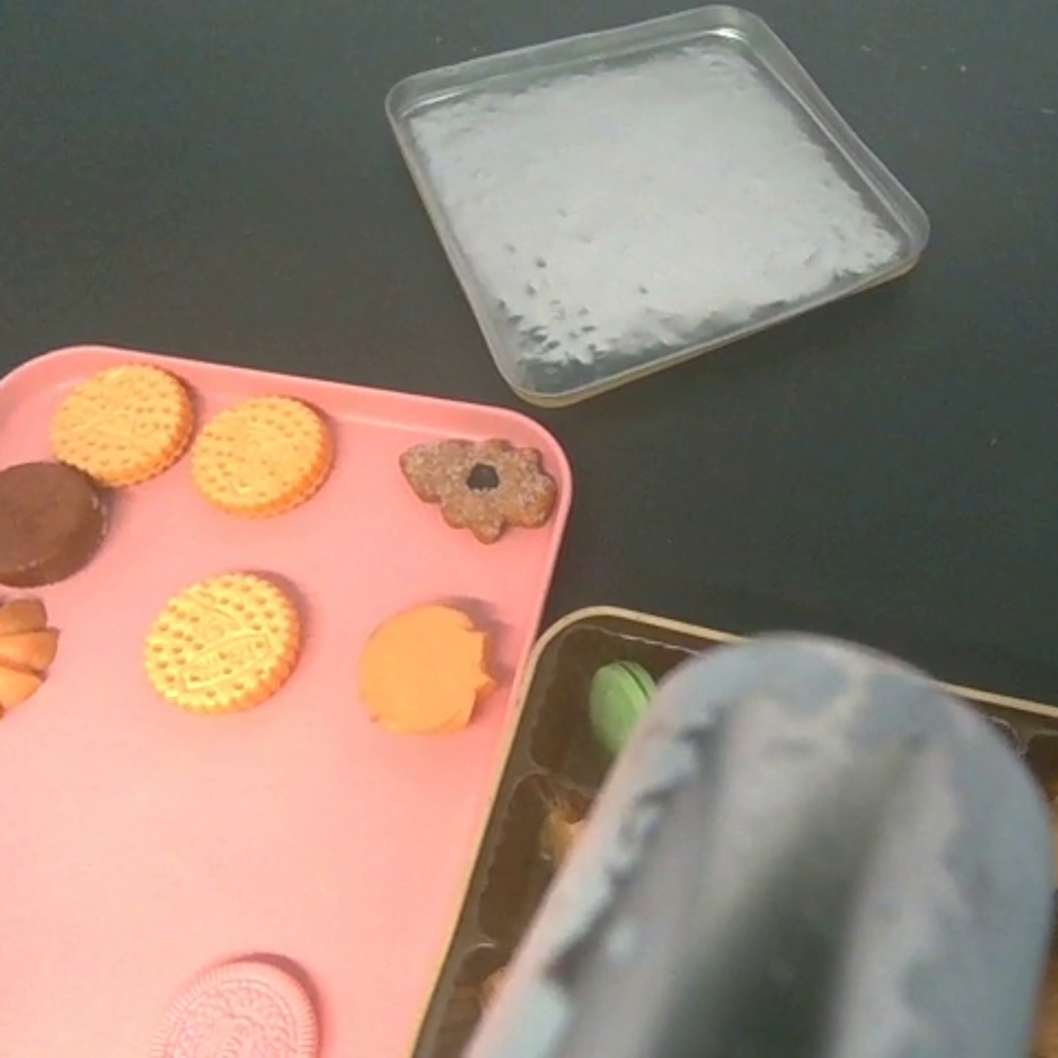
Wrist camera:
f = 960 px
<question>Picture-wise, does getting the dark brown disc to the pink cookie at pixel (x=239, y=1015) require moving it down or up?</question>
<answer>down</answer>
<question>If the robot picked up the dark brown disc, which horizontal direction would it need to carry it to reach the pink cookie at pixel (x=239, y=1015)?</question>
<answer>right</answer>
<question>Check this for me: is the yellow cookie at pixel (x=225, y=633) narrower than 0.1 meters?</question>
<answer>yes</answer>
<question>Which way, up or down in the image, would the golden dotted round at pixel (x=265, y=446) have to slide to end up at the yellow cookie at pixel (x=225, y=633)?</question>
<answer>down</answer>
<question>Camera stays still; the golden dotted round moves. Right or left to be horizontally centred?</question>
<answer>right</answer>
<question>In the displayed image, does the dark brown disc lie down or up relative to the pink tray at pixel (x=122, y=838)?</question>
<answer>up</answer>
